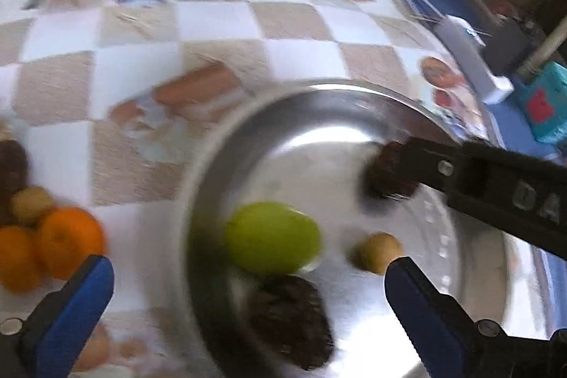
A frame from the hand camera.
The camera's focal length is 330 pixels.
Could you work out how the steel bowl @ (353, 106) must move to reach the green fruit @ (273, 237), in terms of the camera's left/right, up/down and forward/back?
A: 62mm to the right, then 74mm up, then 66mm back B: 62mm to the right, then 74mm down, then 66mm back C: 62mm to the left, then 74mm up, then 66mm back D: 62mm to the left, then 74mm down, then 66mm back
D
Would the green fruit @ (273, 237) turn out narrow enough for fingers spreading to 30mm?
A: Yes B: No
B
